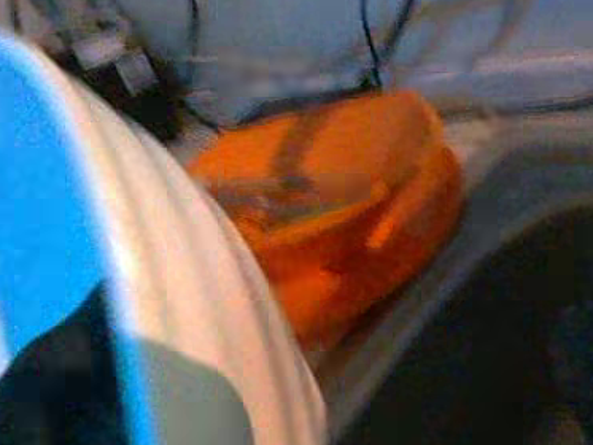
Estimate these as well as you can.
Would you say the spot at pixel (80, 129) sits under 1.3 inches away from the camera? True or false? False
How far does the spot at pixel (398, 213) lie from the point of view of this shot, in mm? 366 millimeters or so.
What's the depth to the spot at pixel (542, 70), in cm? It's roughly 44.3 centimeters from the lens.
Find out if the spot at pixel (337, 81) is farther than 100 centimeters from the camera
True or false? False
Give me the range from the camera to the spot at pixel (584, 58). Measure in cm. Around 42.2 centimeters.
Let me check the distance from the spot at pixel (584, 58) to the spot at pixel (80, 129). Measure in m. Roughly 0.420 meters.
